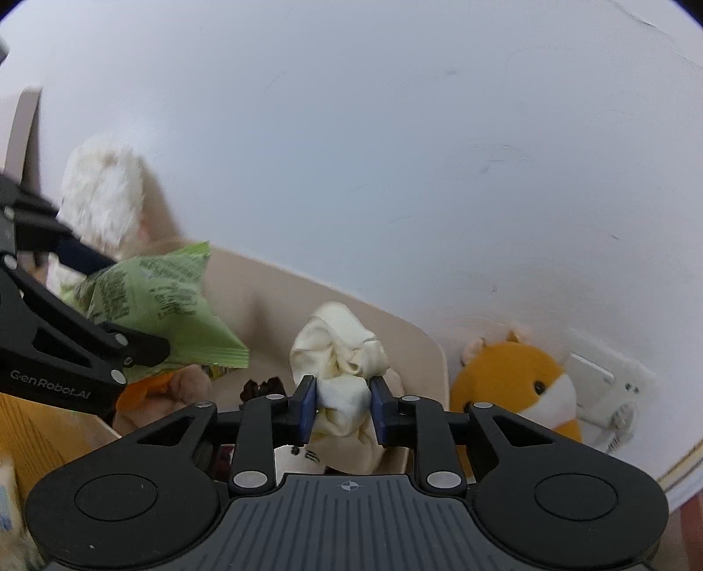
**From the camera's point of view, is the spot at (517, 51) or the spot at (529, 214) farther away? Tell me briefly.**
The spot at (529, 214), by depth.

**In the actual world, the spot at (394, 227) is how far from the spot at (543, 244)? Round it. Answer in a sentence.**
It's about 12 cm.

**distance camera the spot at (543, 244)
Round it. Tell me briefly.**
Roughly 21 cm from the viewpoint.

**How far is the spot at (529, 214) from the spot at (157, 388)? Round it. Answer in a sentence.**
The distance is about 30 cm.

